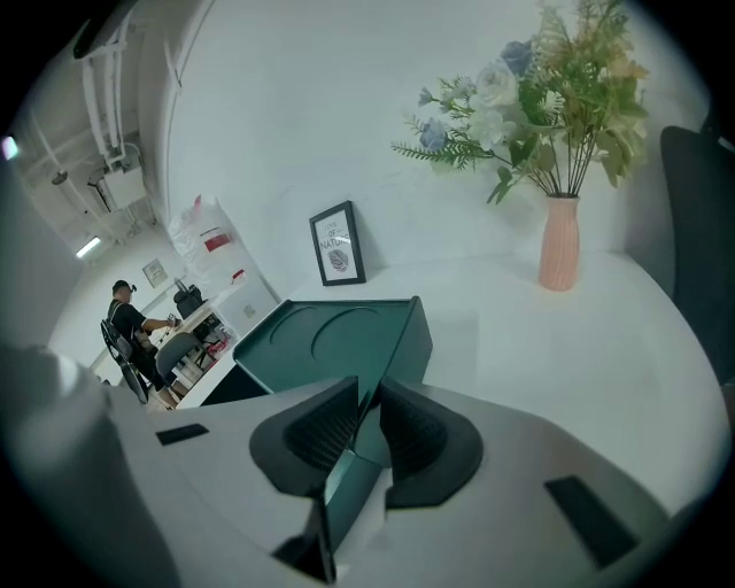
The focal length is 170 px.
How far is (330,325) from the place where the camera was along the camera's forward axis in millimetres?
203

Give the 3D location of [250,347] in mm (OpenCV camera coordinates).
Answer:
(-179, 86, 227)

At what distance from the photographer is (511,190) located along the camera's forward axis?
22.9 cm

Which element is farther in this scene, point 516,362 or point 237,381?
point 237,381

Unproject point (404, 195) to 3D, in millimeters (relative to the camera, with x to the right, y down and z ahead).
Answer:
(74, -198, 331)

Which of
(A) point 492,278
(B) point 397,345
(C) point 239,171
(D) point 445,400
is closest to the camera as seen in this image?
(D) point 445,400

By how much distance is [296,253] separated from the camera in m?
0.604

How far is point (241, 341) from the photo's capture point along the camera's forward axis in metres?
0.225

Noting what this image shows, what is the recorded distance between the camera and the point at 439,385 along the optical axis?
0.163 m

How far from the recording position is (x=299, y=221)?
0.505 meters

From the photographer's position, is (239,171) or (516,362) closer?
(516,362)

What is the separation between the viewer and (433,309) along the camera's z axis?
0.262 meters

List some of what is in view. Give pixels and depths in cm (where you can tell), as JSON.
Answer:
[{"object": "person", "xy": [124, 309]}, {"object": "box", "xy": [333, 340], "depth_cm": 17.8}]

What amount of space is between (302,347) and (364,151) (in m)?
0.384

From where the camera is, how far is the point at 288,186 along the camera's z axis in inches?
17.46

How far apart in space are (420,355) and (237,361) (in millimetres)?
250

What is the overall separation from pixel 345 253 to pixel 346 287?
3.52 inches

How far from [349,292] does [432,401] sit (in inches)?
14.34
